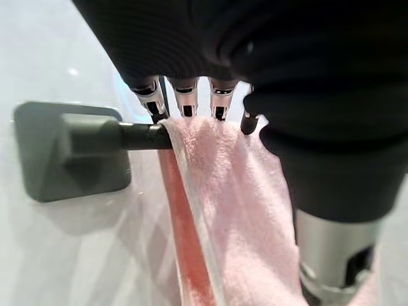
How far from the camera would you say the point at <275, 287> is? Use cm. Answer in a sentence. Answer: The point at <275, 287> appears at a camera distance of 17.0 cm.
Which is closest to the camera between the point at <52, 163> and the point at <393, 162>? Answer in a sentence. Answer: When the point at <52, 163> and the point at <393, 162> are compared by distance to the camera, the closer is the point at <393, 162>.
How far back from the lens is the point at <328, 236>? Use cm. Answer in a sentence. Answer: The point at <328, 236> appears at a camera distance of 6.4 cm.
Say which is nearer to the lens: the point at <351, 60> or the point at <232, 77>. Answer in a sentence. Answer: Of the point at <351, 60> and the point at <232, 77>, the shallower in depth is the point at <351, 60>.
How far off is the point at <314, 216> from whoever took this picture? Use cm. Answer in a sentence. Answer: The camera sees the point at <314, 216> at a depth of 6.4 cm.
